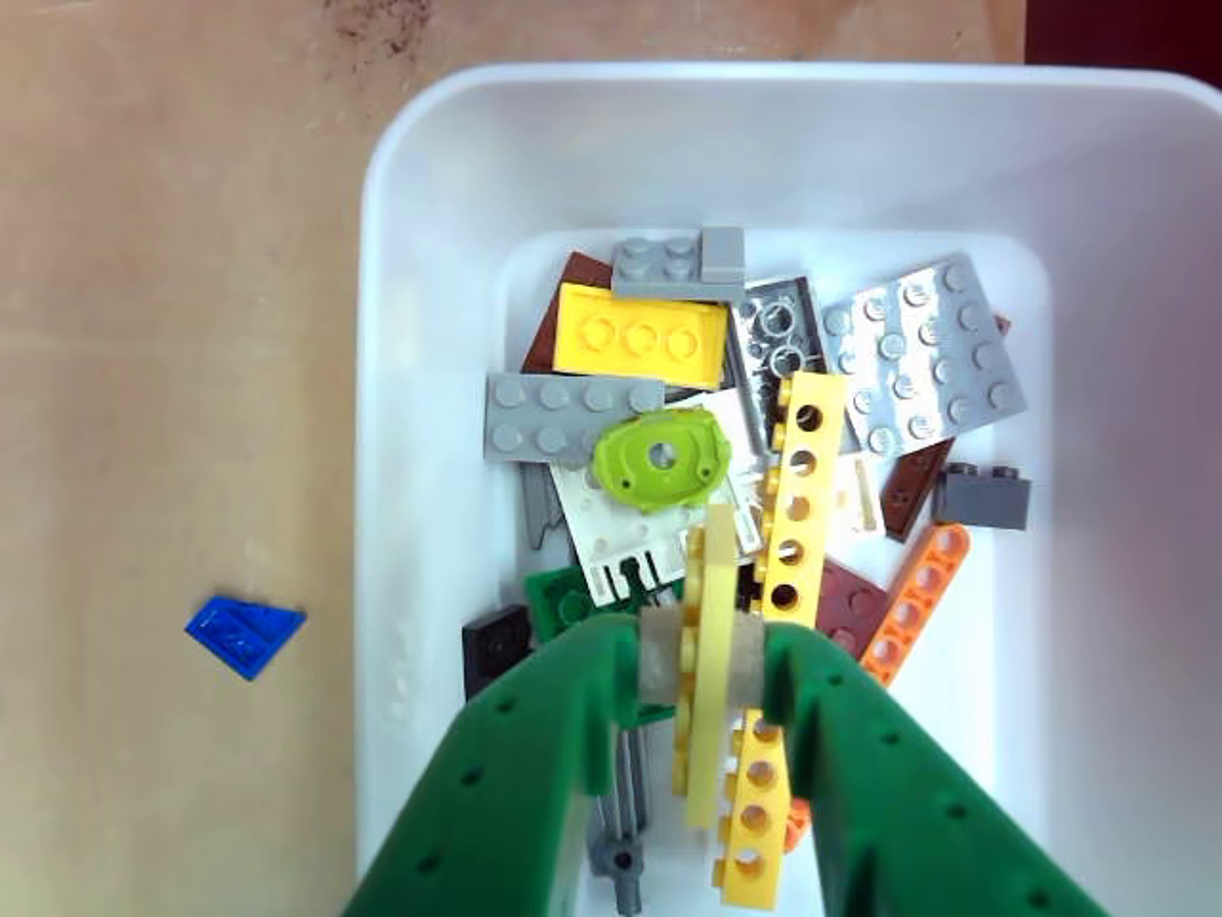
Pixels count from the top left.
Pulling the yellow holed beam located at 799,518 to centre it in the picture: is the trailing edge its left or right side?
right

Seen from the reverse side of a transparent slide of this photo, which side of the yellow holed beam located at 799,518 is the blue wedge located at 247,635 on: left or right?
right

